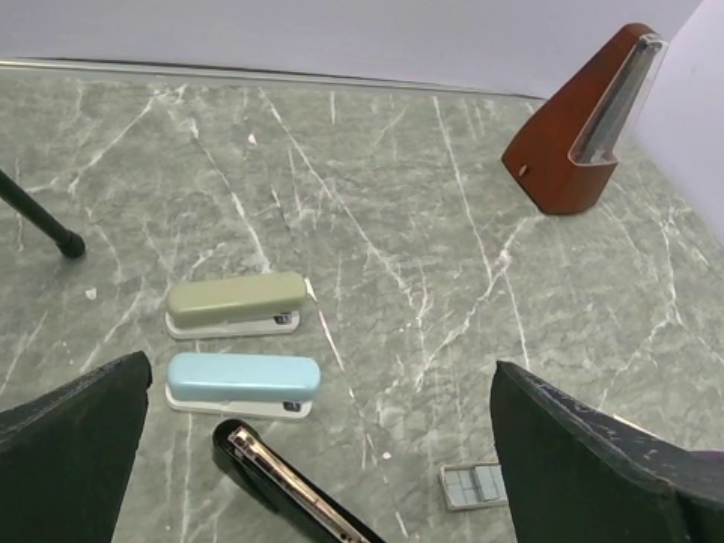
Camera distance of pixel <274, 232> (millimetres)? 549
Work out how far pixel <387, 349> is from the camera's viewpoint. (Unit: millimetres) 506
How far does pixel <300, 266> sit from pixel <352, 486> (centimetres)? 20
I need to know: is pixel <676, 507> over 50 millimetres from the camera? Yes.
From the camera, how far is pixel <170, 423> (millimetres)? 403
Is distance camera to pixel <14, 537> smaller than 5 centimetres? No.
